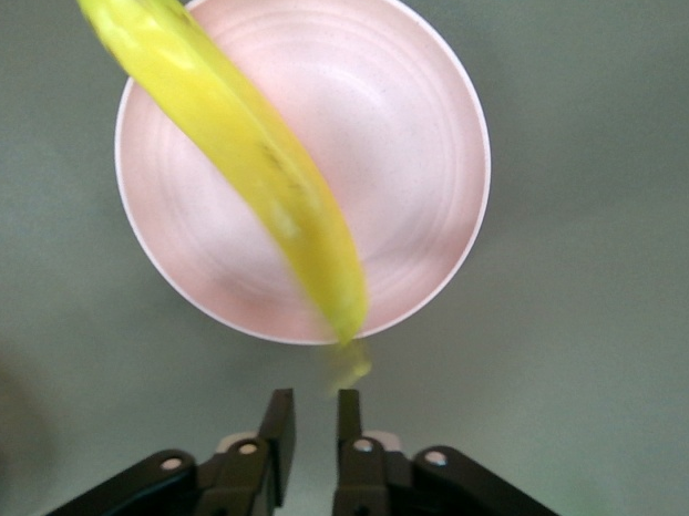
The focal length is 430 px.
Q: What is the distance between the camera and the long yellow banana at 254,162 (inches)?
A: About 7in.
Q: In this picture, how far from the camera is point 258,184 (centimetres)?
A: 19cm from the camera.
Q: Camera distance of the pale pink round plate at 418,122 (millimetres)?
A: Approximately 231mm.
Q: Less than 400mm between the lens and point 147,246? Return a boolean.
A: True
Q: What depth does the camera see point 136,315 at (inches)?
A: I'd estimate 12in.
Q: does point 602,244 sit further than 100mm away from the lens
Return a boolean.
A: True
